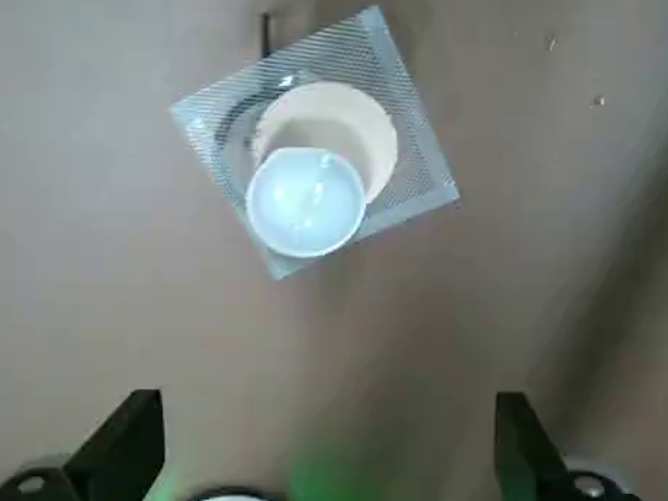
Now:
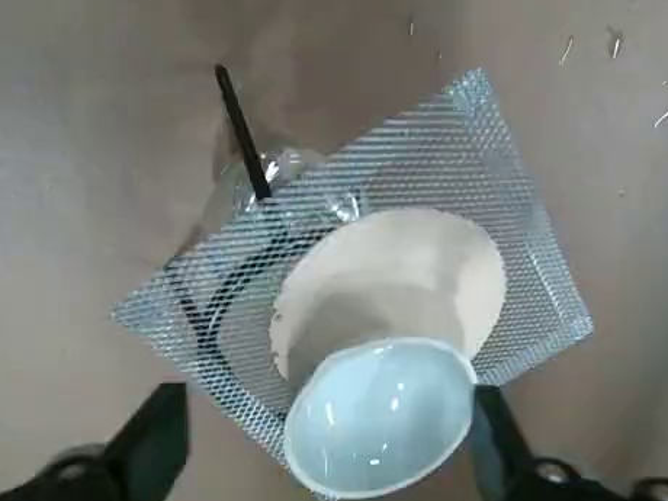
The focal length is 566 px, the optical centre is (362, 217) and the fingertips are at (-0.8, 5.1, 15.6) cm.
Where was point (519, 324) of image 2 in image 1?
[407, 179]
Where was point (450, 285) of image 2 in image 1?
[362, 140]
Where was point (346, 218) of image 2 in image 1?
[301, 82]
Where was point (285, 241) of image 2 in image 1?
[268, 89]
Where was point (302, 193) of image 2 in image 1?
[278, 62]
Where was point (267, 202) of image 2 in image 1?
[259, 64]
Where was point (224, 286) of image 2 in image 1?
[231, 111]
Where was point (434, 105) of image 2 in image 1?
[351, 23]
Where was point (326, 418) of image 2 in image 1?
[272, 192]
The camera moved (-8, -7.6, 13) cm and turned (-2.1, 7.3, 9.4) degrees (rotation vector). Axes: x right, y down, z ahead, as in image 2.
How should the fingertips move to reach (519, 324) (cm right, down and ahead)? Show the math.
Match in image 1: (407, 179)
Lens distortion: small
With the camera's turn undone = (407, 179) rotated by (2.1, -7.3, -9.4) degrees = (327, 157)
Shift in x = 327 - 519 = -192 px
Pixels from centre = 327 - 362 = -35 px
Depth = (focal length * move right - pixels from centre * move ahead) / shift = (566 * (-8) - (-35) * 13) / (-192) = (-4528 - (-455)) / (-192) = -4073 / (-192) = 21.2 cm
Right of the camera = (x - centre x) * depth / focal length = (519 - 362) * 21.2 / 566 = 5.9 cm
Down from the camera = (y - centre y) * depth / focal length = (324 - 217) * 21.2 / 566 = 4.0 cm
From the fingertips = (right, down, depth) - fingertips = (5.9, 4.0, 21.2) - (-0.8, 5.1, 15.6) = (6.7, -1.1, 5.6) cm
If I closed now, would that point be between the fingertips? no
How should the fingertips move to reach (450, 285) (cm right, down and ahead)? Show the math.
Match in image 1: (362, 140)
Lens distortion: small
With the camera's turn undone = (362, 140) rotated by (2.1, -7.3, -9.4) degrees = (275, 125)
Shift in x = 275 - 450 = -175 px
Pixels from centre = 275 - 362 = -87 px
Depth = (focal length * move right - pixels from centre * move ahead) / shift = (566 * (-8) - (-87) * 13) / (-175) = (-4528 - (-1131)) / (-175) = -3397 / (-175) = 19.4 cm
Right of the camera = (x - centre x) * depth / focal length = (450 - 362) * 19.4 / 566 = 3.0 cm
Down from the camera = (y - centre y) * depth / focal length = (285 - 217) * 19.4 / 566 = 2.3 cm
From the fingertips = (right, down, depth) - fingertips = (3.0, 2.3, 19.4) - (-0.8, 5.1, 15.6) = (3.8, -2.8, 3.8) cm
If I closed now, would that point be between the fingertips? no
